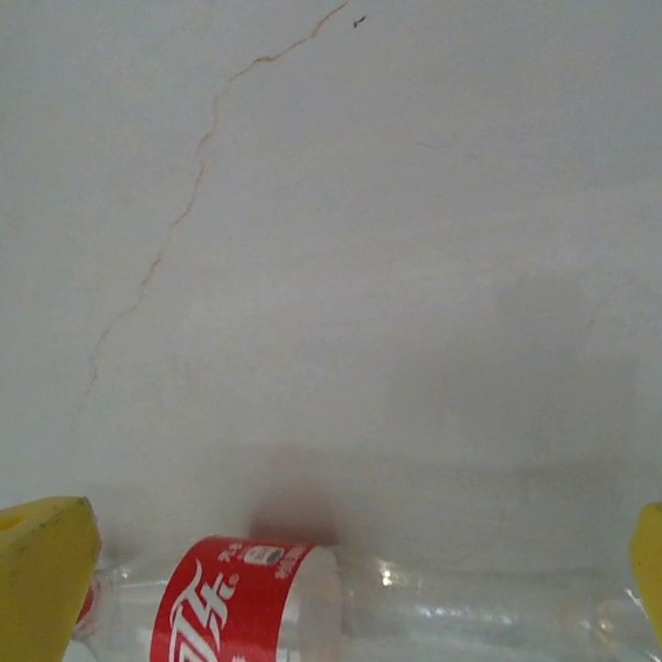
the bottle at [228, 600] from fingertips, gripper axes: 4 centimetres to the left / 8 centimetres down / 5 centimetres forward
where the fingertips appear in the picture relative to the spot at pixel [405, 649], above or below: above
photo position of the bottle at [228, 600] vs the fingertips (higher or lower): lower
